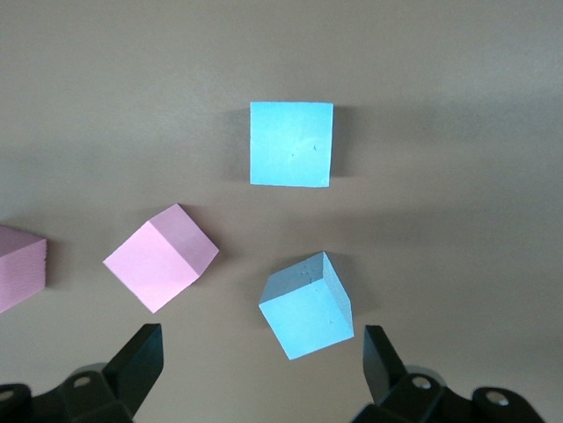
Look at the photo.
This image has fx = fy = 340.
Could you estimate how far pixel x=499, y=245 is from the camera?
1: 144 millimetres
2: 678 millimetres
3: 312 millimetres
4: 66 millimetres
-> 3
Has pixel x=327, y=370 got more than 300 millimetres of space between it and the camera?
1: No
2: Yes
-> 2
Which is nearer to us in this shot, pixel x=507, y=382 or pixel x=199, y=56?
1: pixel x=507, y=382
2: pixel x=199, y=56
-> 2
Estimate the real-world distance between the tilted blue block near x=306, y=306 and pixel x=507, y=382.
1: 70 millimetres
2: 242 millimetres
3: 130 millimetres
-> 2
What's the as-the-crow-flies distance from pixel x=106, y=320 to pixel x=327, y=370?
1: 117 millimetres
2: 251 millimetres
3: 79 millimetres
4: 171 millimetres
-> 2
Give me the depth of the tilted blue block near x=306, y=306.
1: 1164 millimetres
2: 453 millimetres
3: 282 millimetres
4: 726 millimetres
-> 3
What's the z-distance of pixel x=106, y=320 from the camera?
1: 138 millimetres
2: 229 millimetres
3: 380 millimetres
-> 3
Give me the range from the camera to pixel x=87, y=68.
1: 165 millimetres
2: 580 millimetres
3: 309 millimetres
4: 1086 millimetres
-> 3
